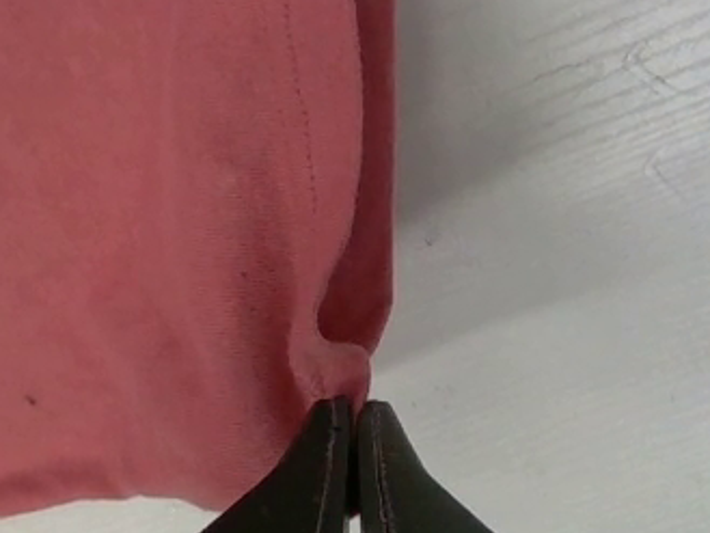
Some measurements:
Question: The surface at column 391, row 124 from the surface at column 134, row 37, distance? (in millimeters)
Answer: I'd say 65 millimeters.

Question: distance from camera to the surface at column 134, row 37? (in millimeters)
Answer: It's about 205 millimeters away.

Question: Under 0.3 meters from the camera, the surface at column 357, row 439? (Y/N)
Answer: Y

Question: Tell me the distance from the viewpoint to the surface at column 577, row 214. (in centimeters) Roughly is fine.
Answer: The depth is 21 centimeters.

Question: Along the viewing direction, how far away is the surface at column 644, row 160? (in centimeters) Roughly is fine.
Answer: It's about 20 centimeters away.

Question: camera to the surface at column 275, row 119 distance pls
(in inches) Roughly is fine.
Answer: 8 inches, roughly.

